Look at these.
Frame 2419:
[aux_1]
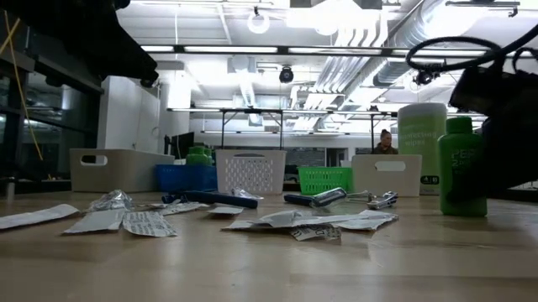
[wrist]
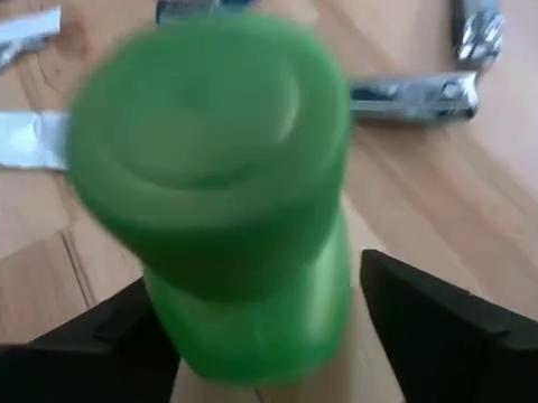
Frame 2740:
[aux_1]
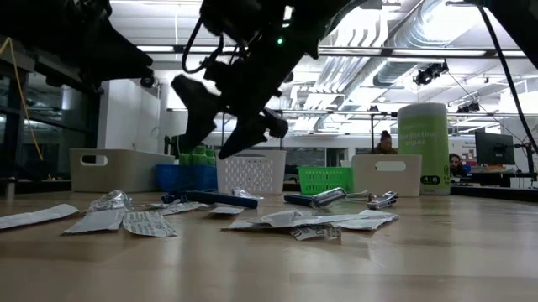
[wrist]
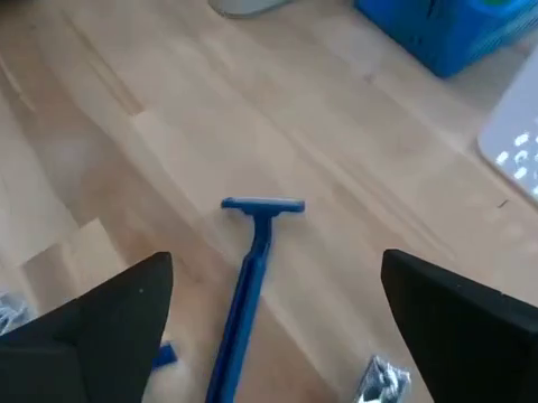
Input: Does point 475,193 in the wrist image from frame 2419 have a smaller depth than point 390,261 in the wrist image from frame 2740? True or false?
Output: false
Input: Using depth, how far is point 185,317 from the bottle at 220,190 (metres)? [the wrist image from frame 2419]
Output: 0.03
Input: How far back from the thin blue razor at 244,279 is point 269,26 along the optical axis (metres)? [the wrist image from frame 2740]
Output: 0.08
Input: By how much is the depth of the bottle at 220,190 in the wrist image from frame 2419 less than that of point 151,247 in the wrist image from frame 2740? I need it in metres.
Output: 0.13
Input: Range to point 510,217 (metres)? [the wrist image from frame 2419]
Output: 0.12
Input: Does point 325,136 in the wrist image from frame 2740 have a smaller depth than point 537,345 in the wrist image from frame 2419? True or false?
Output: false
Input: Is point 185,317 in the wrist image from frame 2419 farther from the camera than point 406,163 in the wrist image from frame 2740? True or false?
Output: false
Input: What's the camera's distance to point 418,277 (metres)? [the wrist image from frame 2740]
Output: 0.09
